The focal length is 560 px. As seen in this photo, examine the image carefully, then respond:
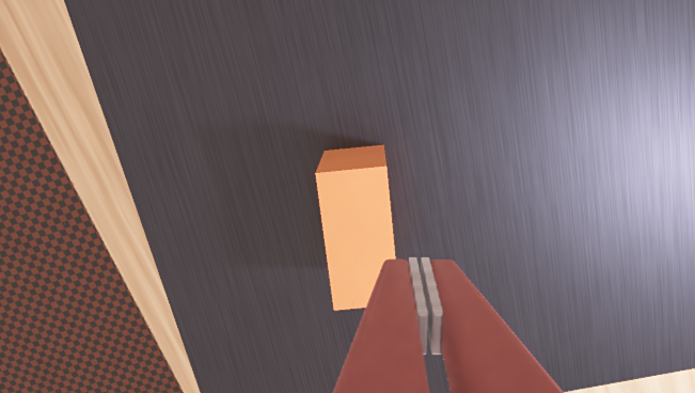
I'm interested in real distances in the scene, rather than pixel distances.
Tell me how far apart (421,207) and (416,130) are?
5.0 cm

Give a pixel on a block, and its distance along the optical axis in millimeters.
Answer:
[354,221], 297 millimeters

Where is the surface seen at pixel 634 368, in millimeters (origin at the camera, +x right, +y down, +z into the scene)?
(203, 122, 382)

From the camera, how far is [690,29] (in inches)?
12.54

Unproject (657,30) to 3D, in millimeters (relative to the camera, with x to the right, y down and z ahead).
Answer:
(182, -98, 319)

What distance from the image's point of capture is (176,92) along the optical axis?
1.120 ft

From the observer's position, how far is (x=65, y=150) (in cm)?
35.4

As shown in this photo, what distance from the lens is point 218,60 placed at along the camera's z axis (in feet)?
1.099

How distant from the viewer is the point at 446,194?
35.2cm

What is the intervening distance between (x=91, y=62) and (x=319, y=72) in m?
0.135

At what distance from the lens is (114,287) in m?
1.423

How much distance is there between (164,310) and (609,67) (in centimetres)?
32.4

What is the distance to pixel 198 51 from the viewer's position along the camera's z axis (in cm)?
33.4

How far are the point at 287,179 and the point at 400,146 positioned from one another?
0.074 m

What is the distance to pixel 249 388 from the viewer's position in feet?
1.302
